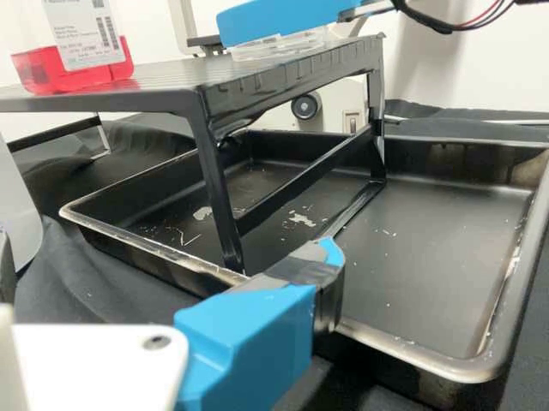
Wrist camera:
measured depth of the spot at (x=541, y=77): 57.7 centimetres.
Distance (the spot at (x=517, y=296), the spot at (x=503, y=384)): 4.8 centimetres.
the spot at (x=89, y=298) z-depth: 26.9 centimetres.
